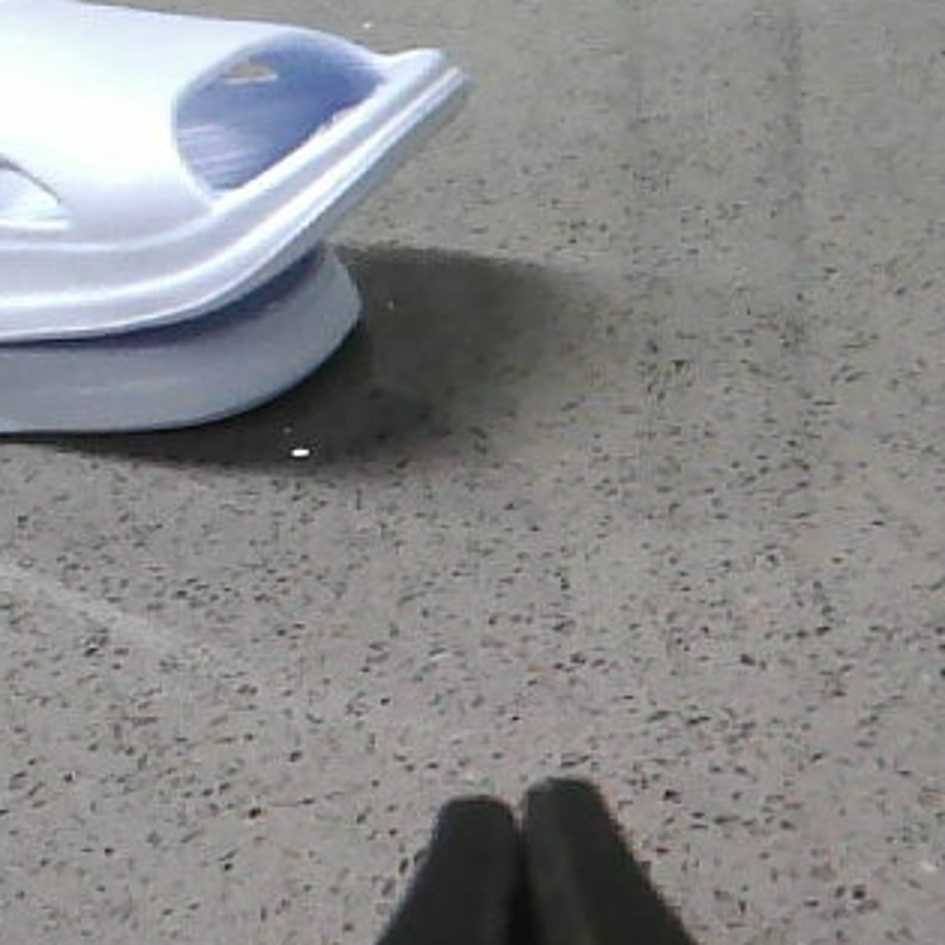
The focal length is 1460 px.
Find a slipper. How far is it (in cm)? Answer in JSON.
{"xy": [64, 223], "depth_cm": 30.8}
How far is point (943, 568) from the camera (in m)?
0.278
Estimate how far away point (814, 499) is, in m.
0.300
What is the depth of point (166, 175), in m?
0.291
